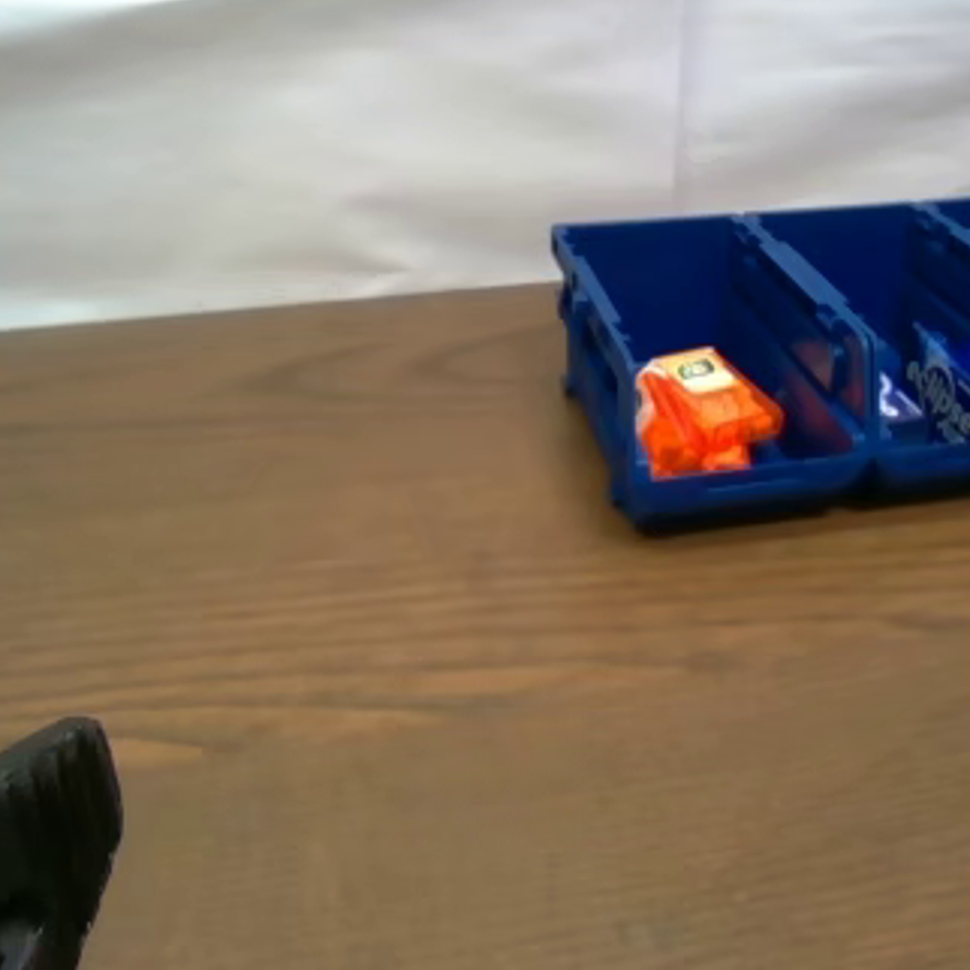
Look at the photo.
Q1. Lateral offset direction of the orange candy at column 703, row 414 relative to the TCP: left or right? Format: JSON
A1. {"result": "right"}

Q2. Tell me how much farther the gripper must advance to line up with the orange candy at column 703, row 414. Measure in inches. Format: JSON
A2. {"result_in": 11.8}

